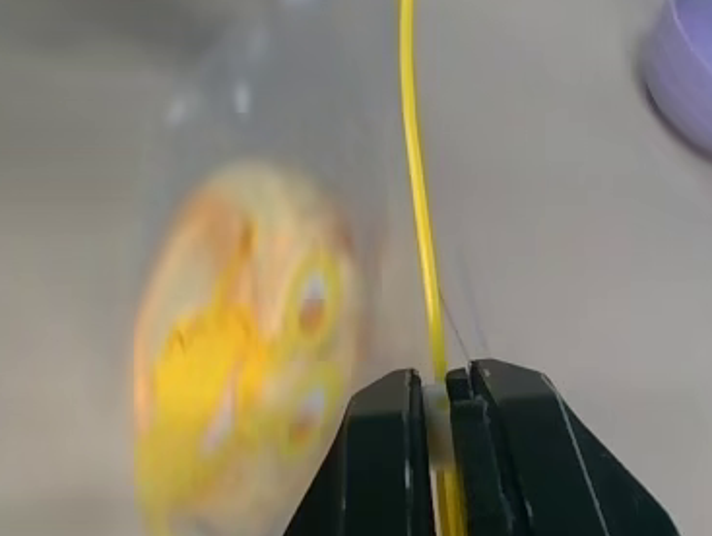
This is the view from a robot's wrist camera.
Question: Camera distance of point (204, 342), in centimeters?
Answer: roughly 18.9 cm

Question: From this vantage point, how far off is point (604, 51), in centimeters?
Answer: roughly 54.1 cm

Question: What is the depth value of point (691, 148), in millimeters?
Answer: roughly 523 mm

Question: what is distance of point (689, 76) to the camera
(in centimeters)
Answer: roughly 45.6 cm

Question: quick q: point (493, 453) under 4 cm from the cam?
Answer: no

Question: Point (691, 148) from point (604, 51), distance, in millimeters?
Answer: roughly 90 mm

